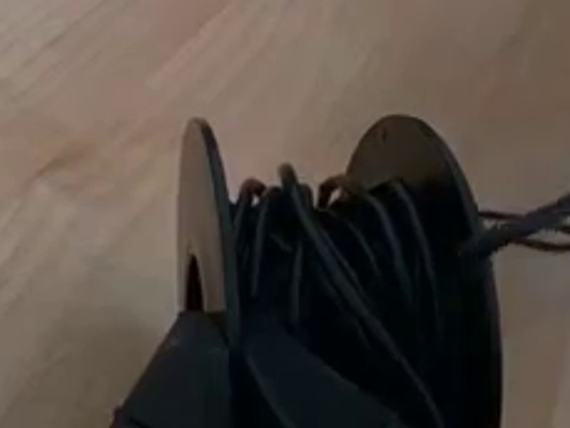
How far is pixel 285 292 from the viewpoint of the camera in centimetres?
12.9

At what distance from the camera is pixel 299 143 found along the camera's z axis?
22.2 centimetres

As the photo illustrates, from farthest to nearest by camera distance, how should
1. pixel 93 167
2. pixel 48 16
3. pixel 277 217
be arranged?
1. pixel 48 16
2. pixel 93 167
3. pixel 277 217

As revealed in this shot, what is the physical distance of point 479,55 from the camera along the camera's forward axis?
0.30m

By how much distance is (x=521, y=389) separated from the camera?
0.21 m

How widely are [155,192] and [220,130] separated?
0.03 m

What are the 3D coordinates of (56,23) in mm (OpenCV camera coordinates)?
(-60, -49, 203)

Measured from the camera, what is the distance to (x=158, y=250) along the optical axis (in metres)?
0.18

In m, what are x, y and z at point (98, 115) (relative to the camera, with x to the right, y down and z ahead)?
(-0.045, -0.024, 0.191)

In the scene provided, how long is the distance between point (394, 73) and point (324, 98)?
36 mm

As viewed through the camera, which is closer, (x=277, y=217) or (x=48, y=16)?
(x=277, y=217)

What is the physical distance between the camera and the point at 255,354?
9.2 centimetres

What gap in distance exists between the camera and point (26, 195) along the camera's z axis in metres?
0.17

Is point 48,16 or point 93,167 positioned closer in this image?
point 93,167

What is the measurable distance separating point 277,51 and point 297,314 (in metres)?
0.13

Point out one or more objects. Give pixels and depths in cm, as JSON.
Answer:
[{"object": "small black spool", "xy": [344, 297], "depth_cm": 12.8}]

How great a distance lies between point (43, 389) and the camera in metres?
0.14

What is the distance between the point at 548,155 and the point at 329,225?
16.2 cm
